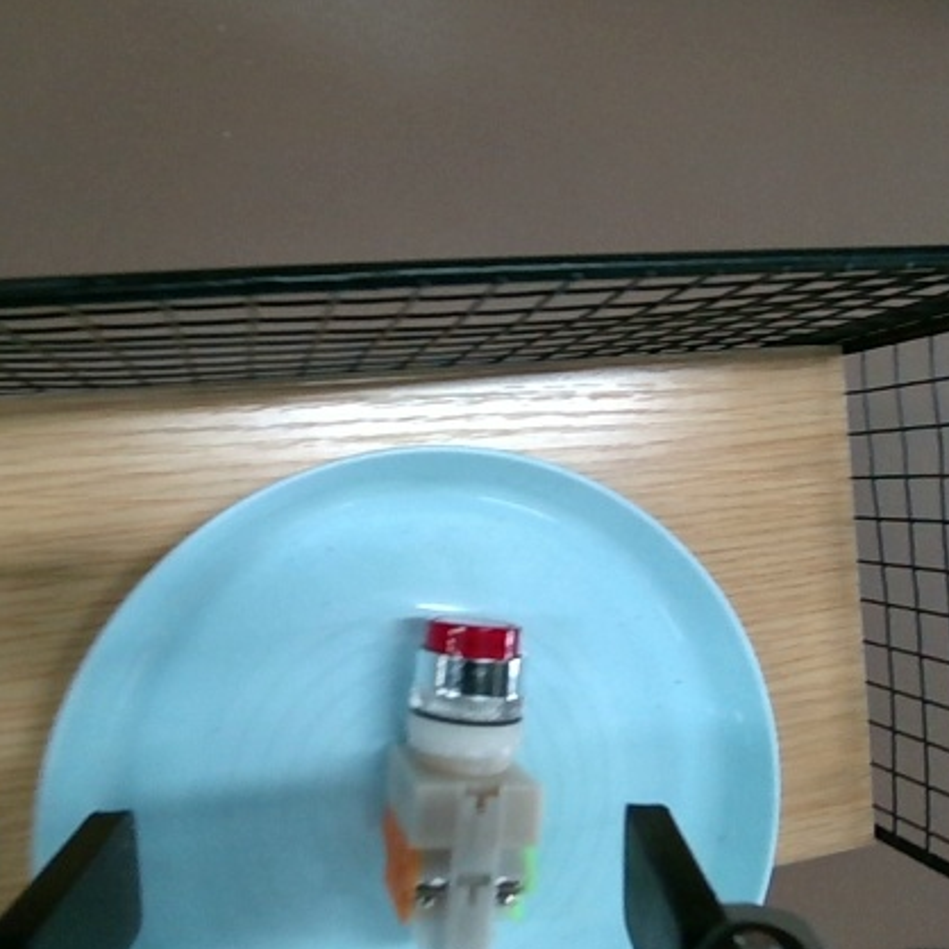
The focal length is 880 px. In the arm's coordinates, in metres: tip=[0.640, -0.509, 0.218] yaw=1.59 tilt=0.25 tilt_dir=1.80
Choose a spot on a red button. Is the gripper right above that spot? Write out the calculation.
Red button: pixel (464, 791)
Going straight down, the gripper lands at: (340, 731)
Error right in the image ≈ 0.025 m
Error up in the image ≈ -0.006 m
Image right, in the arm's axes = (cos(yaw), sin(yaw)) = (cos(1.59), sin(1.59)) = (-0.019, 1.000)
Image up, in the arm's axes = (-sin(yaw), cos(yaw)) = (-1.000, -0.019)
Move = error right × image right + error up × image up = 0.025 × (-0.019, 1.000) + (-0.006) × (-1.000, -0.019) = (0.006, 0.025) m
New position = tip + move = (0.640, -0.509) + (0.006, 0.025) = (0.646, -0.484) m
Distance to move = √(0.006² + 0.025²) = 0.026 m
Lined up (within 0.02 m)? 0.026 ≥ 0.02, so no
